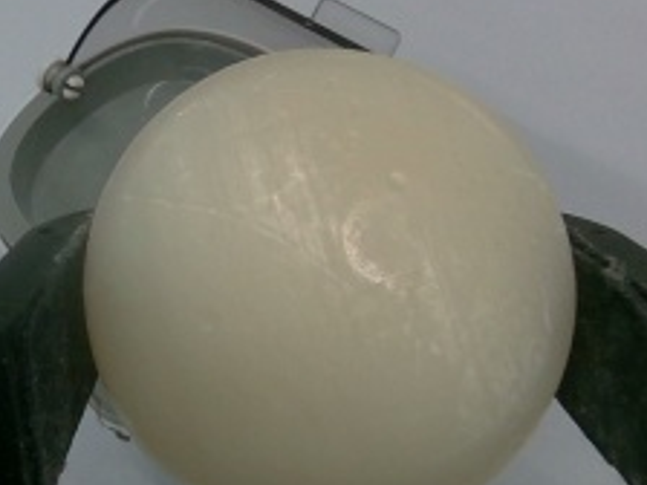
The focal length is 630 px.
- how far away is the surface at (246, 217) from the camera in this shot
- 7.7 cm
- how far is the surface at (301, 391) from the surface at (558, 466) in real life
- 11.8 cm
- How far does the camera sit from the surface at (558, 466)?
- 16.8 cm
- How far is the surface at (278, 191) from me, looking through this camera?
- 7.8 cm
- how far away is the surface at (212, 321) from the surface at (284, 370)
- 1.1 cm
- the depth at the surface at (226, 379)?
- 7.6 cm
